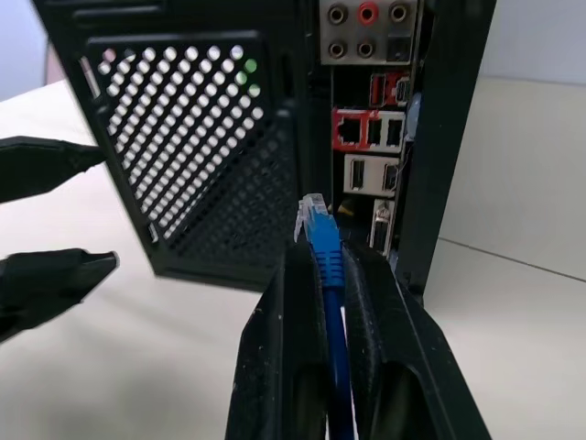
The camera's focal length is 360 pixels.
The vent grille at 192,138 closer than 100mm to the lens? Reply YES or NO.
NO
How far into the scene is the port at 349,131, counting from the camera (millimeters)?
Depth: 164mm.
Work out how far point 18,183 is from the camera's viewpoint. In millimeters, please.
161mm, roughly.
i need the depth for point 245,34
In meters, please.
Maybe 0.15m.
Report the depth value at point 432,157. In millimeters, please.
About 160mm from the camera.
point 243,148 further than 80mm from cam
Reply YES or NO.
YES
